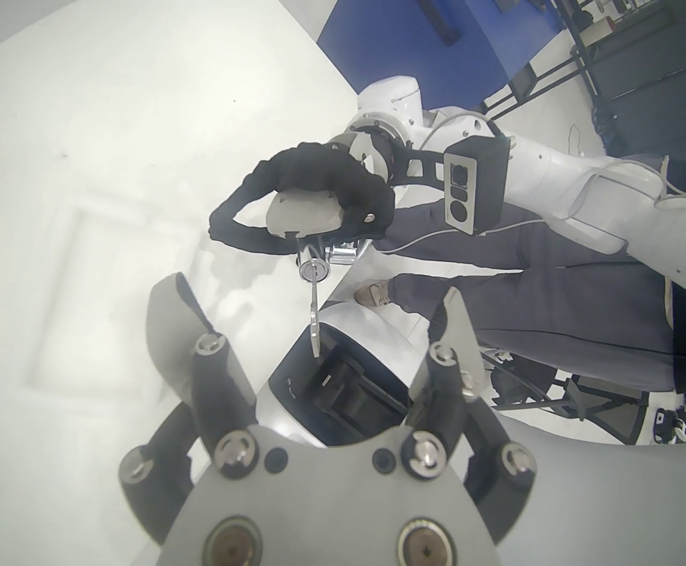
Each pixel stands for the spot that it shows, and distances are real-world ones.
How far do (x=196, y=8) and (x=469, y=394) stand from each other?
0.642 metres

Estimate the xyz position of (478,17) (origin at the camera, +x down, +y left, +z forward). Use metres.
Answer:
(-0.534, -0.292, 0.466)

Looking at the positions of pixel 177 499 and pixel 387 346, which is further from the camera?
pixel 387 346

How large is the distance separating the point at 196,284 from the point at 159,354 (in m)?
0.330

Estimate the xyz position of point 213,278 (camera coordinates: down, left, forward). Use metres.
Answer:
(-0.006, 0.183, 0.387)

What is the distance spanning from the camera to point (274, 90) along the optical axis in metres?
0.446

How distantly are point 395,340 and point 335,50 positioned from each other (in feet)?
2.973

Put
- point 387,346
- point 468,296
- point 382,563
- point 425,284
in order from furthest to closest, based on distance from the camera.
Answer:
point 425,284 → point 387,346 → point 468,296 → point 382,563

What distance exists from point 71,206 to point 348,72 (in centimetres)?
71.7

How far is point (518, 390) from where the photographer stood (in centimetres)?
139.7

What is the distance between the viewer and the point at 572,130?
263.0 centimetres

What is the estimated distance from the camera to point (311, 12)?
121.5 cm

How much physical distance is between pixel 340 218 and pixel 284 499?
0.134 m

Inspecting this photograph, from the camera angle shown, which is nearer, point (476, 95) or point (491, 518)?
point (491, 518)

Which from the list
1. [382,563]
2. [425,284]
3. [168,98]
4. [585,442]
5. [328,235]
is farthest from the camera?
[425,284]

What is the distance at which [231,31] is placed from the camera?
1.356 feet

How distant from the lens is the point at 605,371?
1.479 feet

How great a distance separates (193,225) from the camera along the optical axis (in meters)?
0.378

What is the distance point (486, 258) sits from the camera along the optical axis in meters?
0.712

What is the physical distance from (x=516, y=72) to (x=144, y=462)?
0.819 m

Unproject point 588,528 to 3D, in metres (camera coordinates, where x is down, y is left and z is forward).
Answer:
(0.231, -0.240, 0.203)

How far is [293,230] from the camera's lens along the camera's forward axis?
0.163 metres

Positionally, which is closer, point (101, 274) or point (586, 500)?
point (586, 500)
